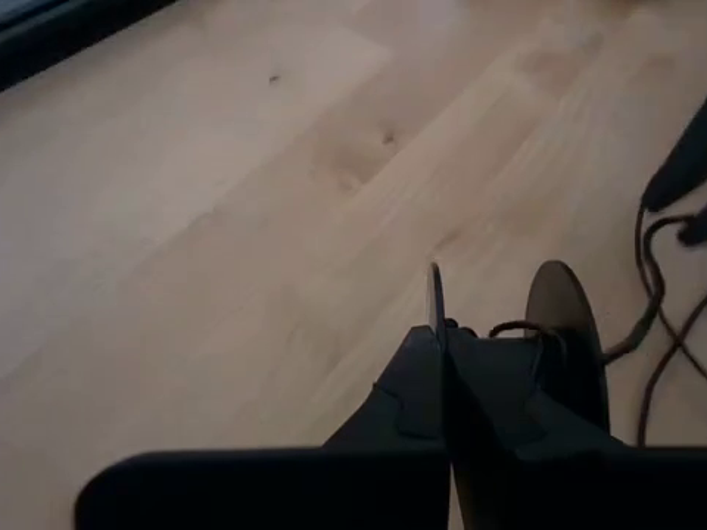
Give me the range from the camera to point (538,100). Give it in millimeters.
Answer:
243
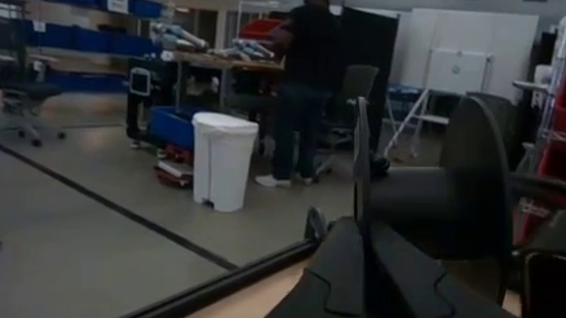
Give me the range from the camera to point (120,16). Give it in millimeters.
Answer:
4947
